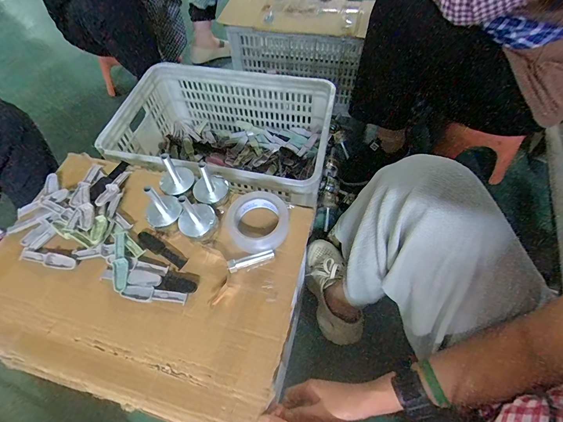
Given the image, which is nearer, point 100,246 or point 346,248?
point 100,246

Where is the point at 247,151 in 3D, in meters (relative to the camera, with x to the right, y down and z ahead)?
(-0.104, -0.183, 0.936)

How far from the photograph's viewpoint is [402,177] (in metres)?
0.391

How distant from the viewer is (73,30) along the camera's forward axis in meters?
1.005

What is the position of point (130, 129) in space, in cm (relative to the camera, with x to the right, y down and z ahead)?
(-39.9, -21.6, 80.6)

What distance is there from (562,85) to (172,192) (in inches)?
32.53

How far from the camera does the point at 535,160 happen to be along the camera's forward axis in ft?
2.977

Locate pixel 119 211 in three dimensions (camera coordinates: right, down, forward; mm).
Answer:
(-303, 0, 569)

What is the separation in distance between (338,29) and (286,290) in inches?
32.41

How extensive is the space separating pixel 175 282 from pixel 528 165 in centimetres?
103.7

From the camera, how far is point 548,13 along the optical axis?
21.77 inches

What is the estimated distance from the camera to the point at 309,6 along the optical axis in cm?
102.4

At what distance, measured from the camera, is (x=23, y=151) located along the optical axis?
0.617 m

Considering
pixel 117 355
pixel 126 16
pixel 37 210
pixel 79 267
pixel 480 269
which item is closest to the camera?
pixel 480 269

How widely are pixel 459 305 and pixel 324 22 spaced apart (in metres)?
0.897

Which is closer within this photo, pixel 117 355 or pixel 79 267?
pixel 117 355

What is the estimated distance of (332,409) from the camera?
1.324 ft

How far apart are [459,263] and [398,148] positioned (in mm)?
591

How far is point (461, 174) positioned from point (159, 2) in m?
1.118

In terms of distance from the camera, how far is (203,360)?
43.3 centimetres

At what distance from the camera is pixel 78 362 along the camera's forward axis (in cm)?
43.6

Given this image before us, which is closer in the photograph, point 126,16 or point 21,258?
point 21,258

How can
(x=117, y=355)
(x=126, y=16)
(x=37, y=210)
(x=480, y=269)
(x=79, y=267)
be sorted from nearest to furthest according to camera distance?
1. (x=480, y=269)
2. (x=117, y=355)
3. (x=79, y=267)
4. (x=37, y=210)
5. (x=126, y=16)
